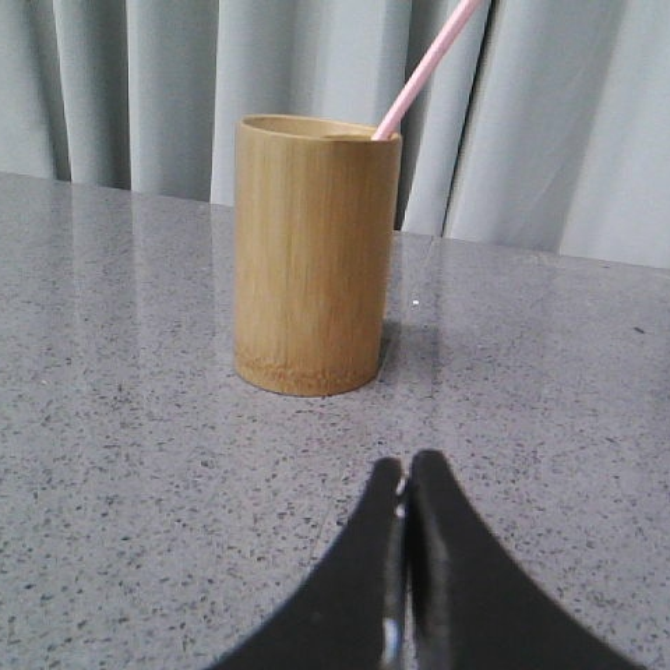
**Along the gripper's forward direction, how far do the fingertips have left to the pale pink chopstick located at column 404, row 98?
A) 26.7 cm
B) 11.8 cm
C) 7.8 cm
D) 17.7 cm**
A)

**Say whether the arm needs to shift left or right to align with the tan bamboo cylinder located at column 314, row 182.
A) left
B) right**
A)

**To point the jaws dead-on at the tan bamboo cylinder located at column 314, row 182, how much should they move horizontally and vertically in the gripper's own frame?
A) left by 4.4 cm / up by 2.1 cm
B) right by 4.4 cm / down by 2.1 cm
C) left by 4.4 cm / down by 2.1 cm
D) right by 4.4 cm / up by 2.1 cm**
A)

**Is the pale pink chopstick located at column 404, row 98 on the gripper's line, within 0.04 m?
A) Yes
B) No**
B)

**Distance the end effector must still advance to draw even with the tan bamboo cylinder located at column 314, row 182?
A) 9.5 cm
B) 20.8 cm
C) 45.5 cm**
B)

